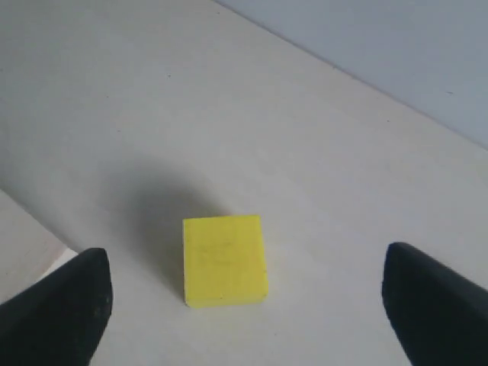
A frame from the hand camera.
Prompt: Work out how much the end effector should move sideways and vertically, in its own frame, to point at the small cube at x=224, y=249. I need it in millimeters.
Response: 14 millimeters left / 81 millimeters down

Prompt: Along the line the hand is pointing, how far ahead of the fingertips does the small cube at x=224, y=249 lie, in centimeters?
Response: 14 centimeters

